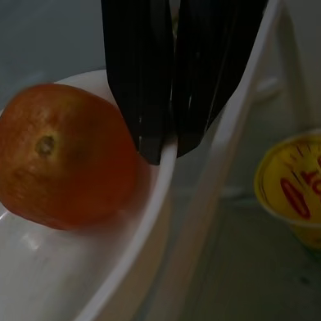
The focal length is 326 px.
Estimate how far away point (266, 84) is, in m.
0.258
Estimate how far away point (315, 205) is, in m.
0.256
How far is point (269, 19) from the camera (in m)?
0.196
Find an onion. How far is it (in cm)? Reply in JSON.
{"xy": [61, 156], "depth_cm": 11.8}
